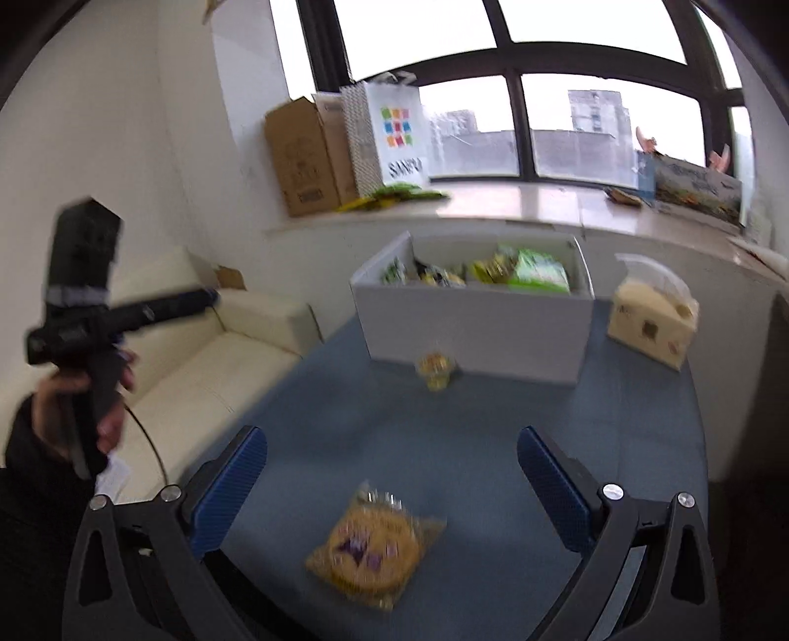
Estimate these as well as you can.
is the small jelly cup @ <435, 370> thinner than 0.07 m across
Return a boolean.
True
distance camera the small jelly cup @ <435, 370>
34.8 cm.
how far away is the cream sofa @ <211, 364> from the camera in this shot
101.6 cm.
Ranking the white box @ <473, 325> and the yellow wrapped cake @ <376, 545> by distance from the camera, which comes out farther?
The white box.
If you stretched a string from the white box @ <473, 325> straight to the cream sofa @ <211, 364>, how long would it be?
103.6 cm.
